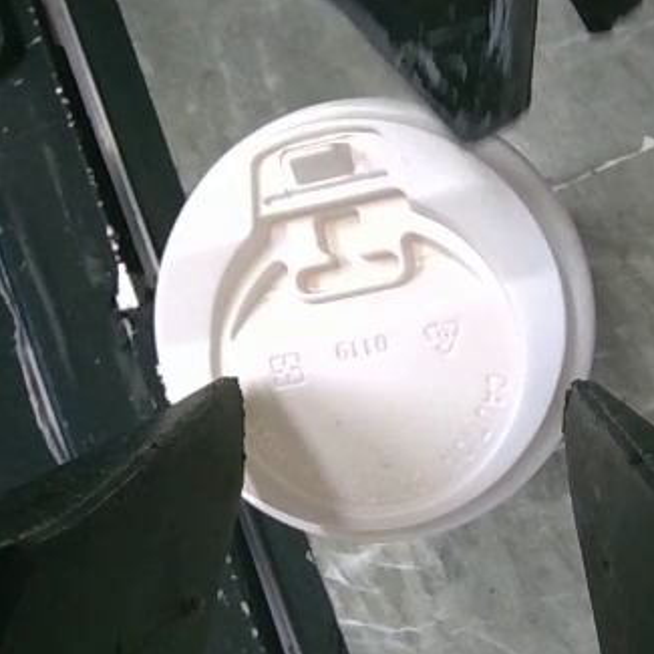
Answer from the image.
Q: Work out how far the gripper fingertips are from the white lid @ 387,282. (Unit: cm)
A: 2.2 centimetres
